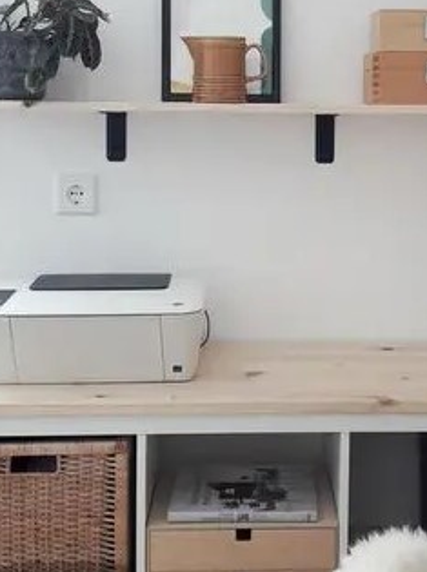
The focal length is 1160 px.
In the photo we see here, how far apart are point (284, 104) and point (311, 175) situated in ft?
0.76

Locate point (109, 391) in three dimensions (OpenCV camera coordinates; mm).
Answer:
(-191, 194, 2208)

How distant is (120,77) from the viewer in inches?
98.7

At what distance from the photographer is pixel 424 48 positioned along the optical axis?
2.28 m

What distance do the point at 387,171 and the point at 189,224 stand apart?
0.45 meters

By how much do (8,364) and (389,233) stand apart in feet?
2.86

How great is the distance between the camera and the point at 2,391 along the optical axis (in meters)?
2.22

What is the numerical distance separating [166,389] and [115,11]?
32.9 inches

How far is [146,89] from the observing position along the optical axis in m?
2.51

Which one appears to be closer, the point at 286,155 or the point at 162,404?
the point at 162,404

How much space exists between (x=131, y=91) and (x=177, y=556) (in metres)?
0.97

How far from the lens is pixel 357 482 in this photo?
264 centimetres

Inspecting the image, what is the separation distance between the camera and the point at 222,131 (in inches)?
99.0

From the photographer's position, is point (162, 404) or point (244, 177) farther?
point (244, 177)

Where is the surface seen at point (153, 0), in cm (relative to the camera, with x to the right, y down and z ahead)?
(-13, -61, 247)

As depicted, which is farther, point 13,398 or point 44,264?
point 44,264

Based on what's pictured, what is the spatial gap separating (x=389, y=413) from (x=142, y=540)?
519 mm

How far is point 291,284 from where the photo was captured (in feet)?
8.43

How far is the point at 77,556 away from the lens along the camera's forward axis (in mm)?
2233

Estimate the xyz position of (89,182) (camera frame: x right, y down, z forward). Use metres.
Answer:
(-0.27, -0.23, 2.53)

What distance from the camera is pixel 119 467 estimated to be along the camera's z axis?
2190 millimetres
